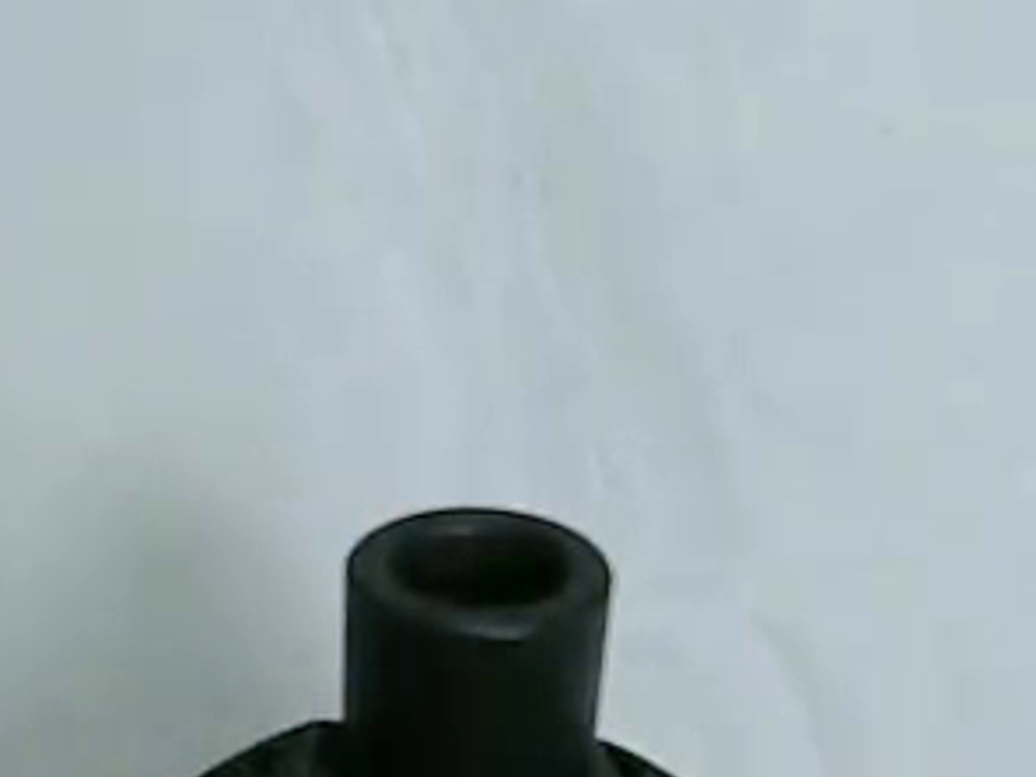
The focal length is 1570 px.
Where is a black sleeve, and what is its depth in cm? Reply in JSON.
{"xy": [470, 719], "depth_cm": 12.0}
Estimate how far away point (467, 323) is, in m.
0.179
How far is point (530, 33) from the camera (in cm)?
18.2
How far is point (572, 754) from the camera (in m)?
0.125
